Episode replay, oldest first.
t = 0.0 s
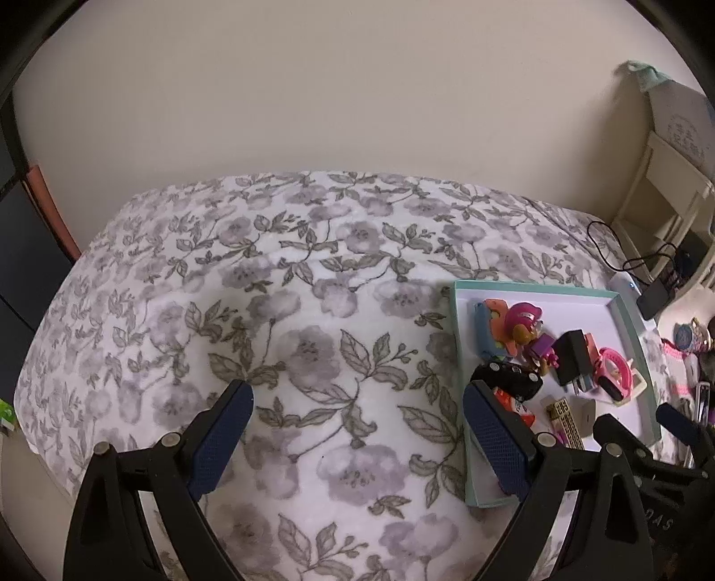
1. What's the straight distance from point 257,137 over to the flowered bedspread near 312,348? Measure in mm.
472 mm
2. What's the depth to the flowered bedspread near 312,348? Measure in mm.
281 mm
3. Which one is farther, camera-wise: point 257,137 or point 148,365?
point 257,137
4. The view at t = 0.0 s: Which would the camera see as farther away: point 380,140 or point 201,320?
point 380,140
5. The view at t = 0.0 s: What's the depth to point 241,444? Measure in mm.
221 mm
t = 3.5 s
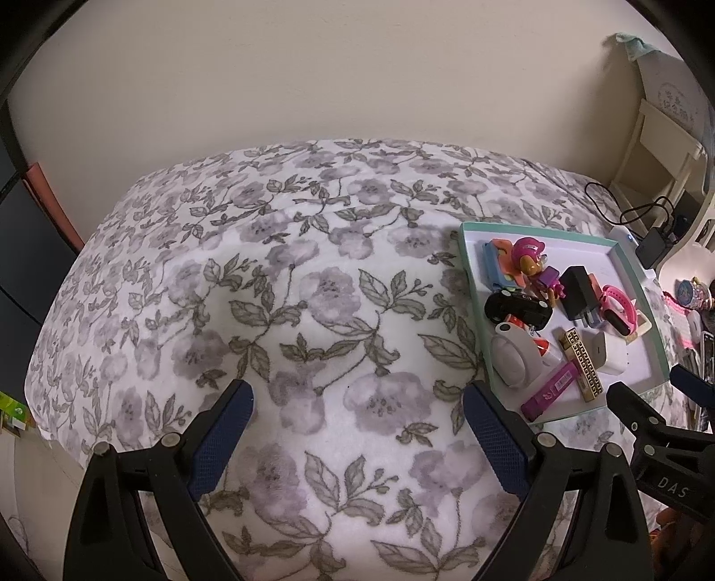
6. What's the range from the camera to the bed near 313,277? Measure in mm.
306 mm
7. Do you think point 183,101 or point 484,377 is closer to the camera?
point 484,377
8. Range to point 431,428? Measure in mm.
213 mm
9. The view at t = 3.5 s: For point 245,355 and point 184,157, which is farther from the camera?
point 184,157
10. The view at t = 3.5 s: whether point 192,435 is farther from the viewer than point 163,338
no
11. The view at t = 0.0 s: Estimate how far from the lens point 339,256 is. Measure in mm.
345 mm
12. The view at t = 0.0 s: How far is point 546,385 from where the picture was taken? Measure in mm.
237 mm
